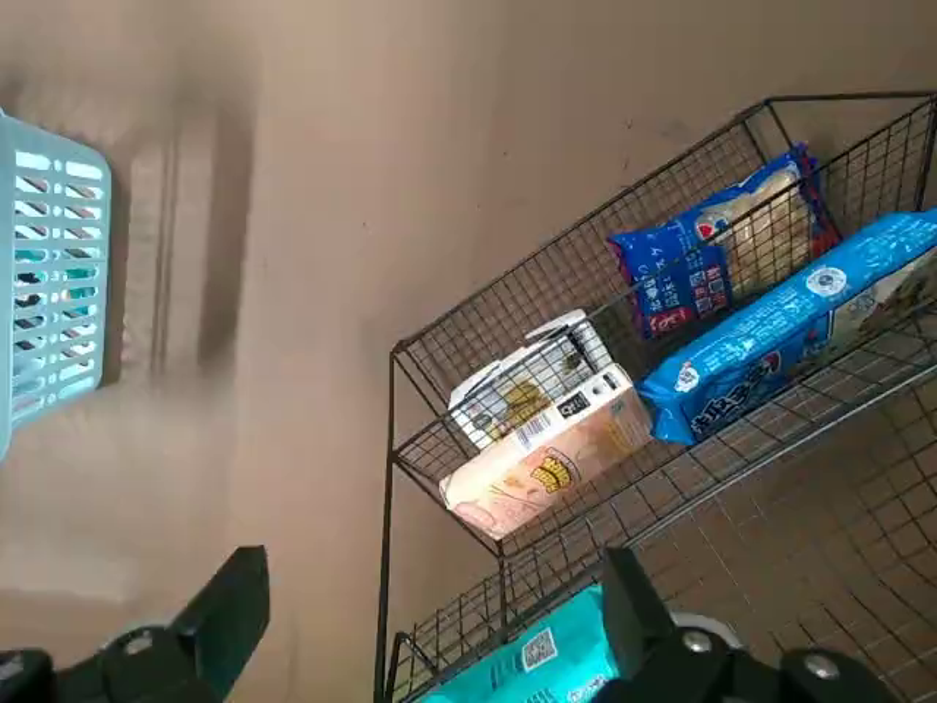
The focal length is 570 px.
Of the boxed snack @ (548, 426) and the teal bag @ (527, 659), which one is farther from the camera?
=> My answer is the boxed snack.
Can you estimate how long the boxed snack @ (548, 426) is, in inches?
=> Roughly 5.9 inches.
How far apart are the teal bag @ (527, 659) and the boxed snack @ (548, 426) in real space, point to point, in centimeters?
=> It's about 18.0 centimeters.
